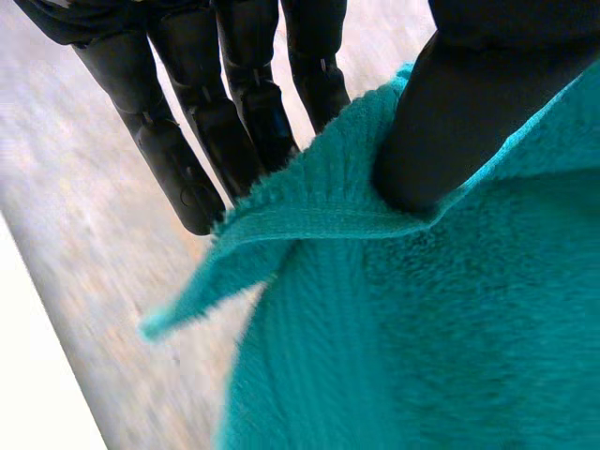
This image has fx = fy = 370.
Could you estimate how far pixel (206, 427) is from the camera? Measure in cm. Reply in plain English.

Pixel (206, 427) has a depth from the camera of 47.2 cm.

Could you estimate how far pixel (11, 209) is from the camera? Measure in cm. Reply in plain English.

Pixel (11, 209) has a depth from the camera of 57.3 cm.

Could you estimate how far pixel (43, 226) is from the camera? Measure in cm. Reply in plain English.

Pixel (43, 226) has a depth from the camera of 56.2 cm.

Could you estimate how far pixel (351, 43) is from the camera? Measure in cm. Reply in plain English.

Pixel (351, 43) has a depth from the camera of 64.6 cm.

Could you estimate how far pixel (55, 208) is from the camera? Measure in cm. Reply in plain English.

Pixel (55, 208) has a depth from the camera of 57.0 cm.

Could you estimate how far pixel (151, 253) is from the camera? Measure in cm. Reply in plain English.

Pixel (151, 253) has a depth from the camera of 54.3 cm.

